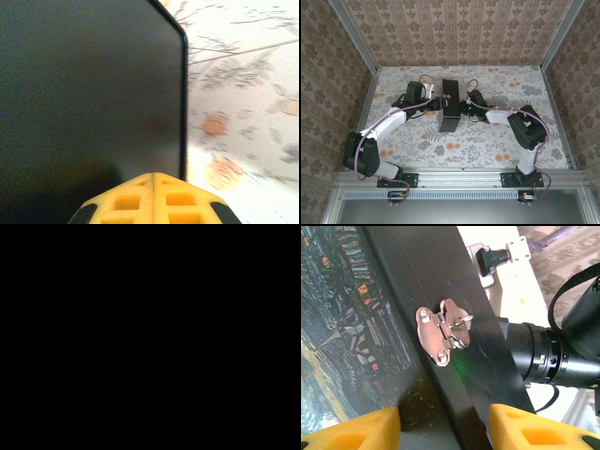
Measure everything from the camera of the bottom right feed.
<question>Is the gap between the fingertips and the box at (415, 246) smaller than 0.1 meters?</question>
<answer>Yes</answer>
